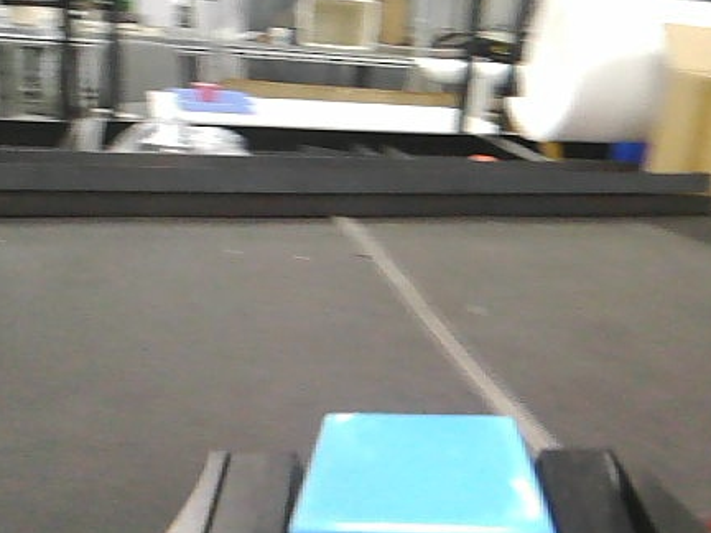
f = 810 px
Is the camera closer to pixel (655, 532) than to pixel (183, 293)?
yes
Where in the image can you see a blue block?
(415, 489)
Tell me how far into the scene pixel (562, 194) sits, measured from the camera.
1447mm
